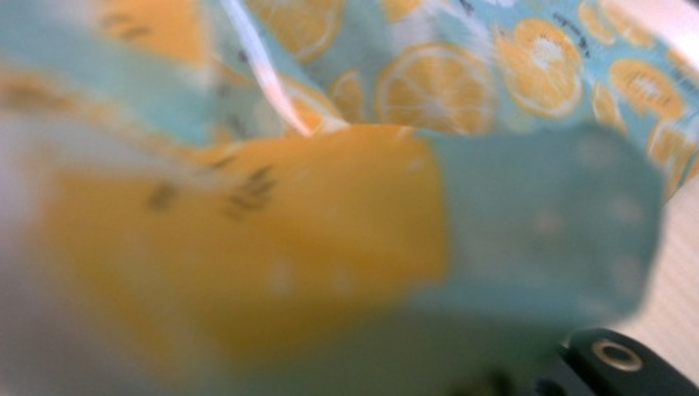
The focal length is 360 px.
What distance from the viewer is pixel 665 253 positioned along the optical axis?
218 millimetres

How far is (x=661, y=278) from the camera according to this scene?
0.691ft

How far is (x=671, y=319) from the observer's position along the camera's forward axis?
201 mm
